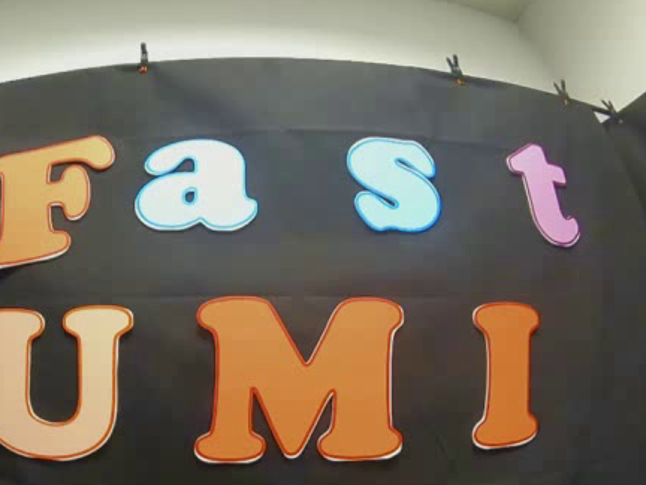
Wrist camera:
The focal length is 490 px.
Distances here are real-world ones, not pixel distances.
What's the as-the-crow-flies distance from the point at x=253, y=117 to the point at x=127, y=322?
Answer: ~0.554 m
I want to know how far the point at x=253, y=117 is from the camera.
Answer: 0.994 m from the camera.
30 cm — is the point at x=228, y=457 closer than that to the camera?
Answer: Nope
